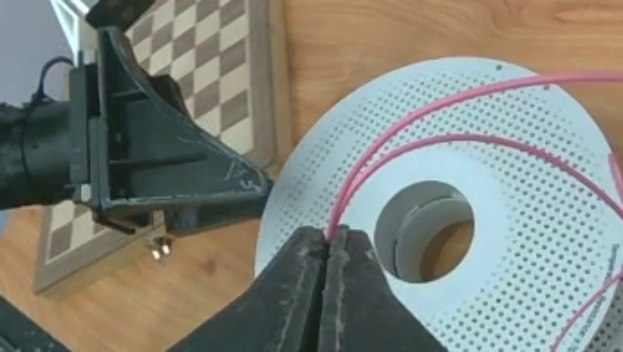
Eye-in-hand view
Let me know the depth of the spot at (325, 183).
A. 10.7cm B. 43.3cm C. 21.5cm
B. 43.3cm

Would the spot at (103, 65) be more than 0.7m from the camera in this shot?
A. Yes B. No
B. No

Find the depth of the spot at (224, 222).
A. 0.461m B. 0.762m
A. 0.461m

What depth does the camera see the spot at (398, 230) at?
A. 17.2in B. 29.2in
A. 17.2in

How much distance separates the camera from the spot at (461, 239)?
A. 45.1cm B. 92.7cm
A. 45.1cm

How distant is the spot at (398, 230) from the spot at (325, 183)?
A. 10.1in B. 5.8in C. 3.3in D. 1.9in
D. 1.9in

